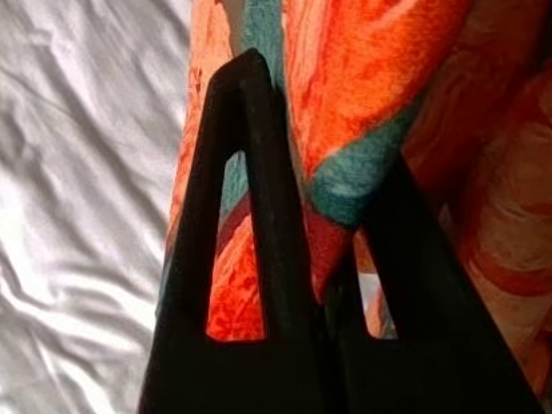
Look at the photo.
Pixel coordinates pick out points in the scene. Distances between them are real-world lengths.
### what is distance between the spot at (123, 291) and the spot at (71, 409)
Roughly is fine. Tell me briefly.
roughly 10 cm

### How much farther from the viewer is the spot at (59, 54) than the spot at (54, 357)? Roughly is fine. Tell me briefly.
by 16 cm

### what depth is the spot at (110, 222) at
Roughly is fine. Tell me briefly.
About 69 cm from the camera.

